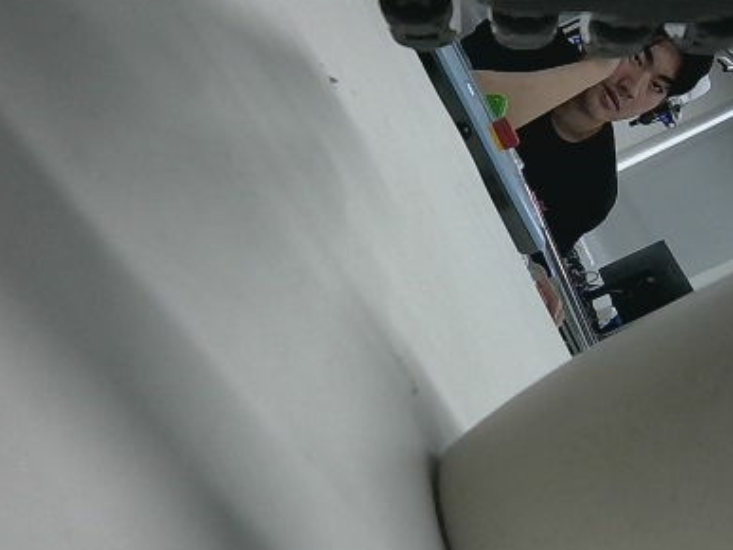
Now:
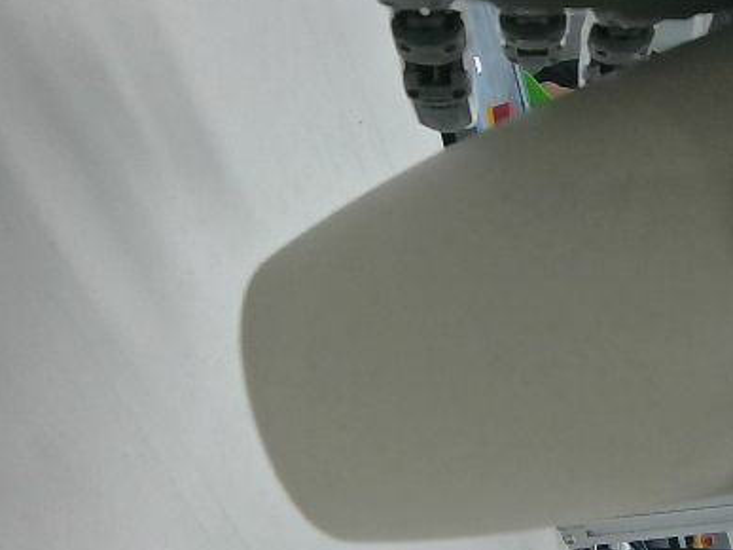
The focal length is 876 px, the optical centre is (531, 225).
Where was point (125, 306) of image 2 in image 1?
[458, 395]
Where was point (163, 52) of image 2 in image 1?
[373, 157]
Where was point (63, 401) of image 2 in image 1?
hidden
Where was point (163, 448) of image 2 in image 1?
hidden
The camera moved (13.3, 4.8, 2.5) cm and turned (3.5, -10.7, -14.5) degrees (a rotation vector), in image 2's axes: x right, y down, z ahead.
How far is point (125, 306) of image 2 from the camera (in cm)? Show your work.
Same point in image 1: (458, 395)
Lens distortion: small
Corrected for the turn = (458, 395) rotated by (-3.5, 10.7, 14.5) degrees = (573, 447)
Parallax in x = 573 - 125 = 448 px
Pixels from centre = 573 - 531 = 42 px
Depth = (focal length · move right - pixels from centre · move ahead) / parallax = (876 · 13.3 - 42 · 2.5) / 448 = (11650.8 - 105) / 448 = 11545.8 / 448 = 25.8 cm
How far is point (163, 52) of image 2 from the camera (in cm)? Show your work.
Same point in image 1: (373, 157)
Lens distortion: small
Corrected for the turn = (373, 157) rotated by (-3.5, 10.7, 14.5) degrees = (552, 195)
Parallax in x = 552 - 163 = 389 px
Pixels from centre = 552 - 531 = 21 px
Depth = (focal length · move right - pixels from centre · move ahead) / parallax = (876 · 13.3 - 21 · 2.5) / 389 = (11650.8 - 52.5) / 389 = 11598.3 / 389 = 29.8 cm
